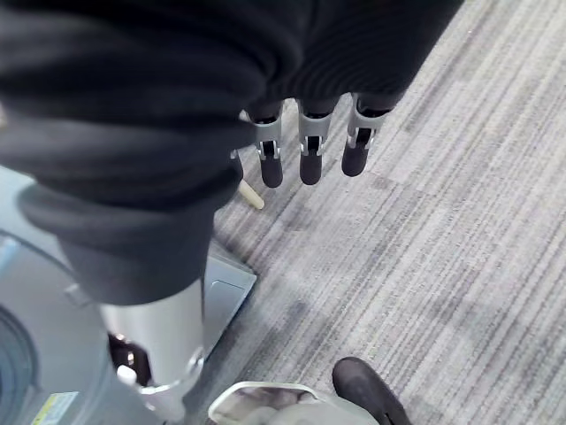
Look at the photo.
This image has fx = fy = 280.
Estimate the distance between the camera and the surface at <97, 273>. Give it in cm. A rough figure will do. 7 cm
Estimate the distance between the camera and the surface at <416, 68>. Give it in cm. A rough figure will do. 8 cm
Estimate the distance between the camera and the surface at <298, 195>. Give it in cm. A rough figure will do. 59 cm
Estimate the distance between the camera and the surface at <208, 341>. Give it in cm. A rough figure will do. 50 cm
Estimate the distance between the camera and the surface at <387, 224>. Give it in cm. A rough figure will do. 50 cm
